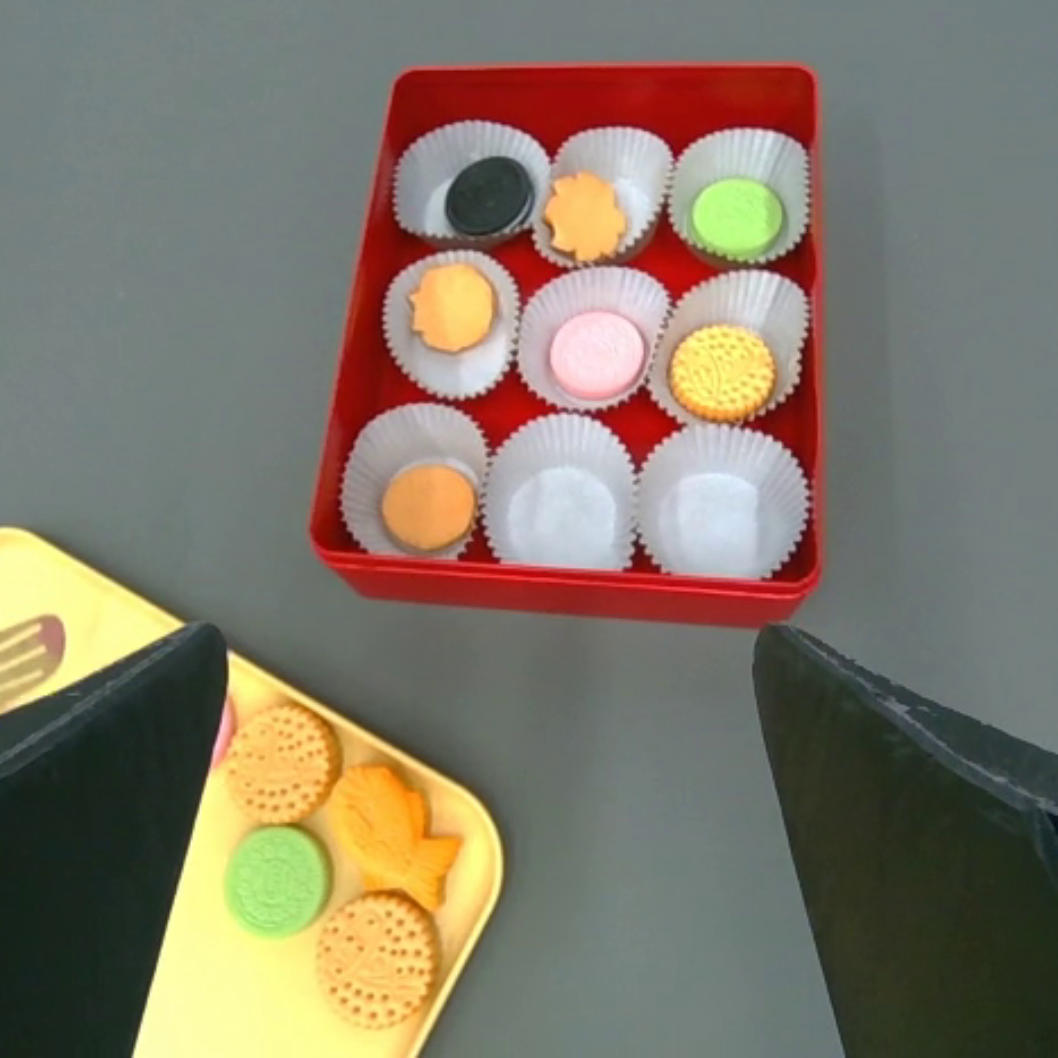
Pulling the dotted golden cookie at x=719, y=372 toward the side edge of the photo it's farthest from: left or right?
=> left
Which way do you tap the round orange cookie at x=429, y=506, right or left in this view, to open the gap between it and the dotted golden cookie at x=719, y=372?
=> left
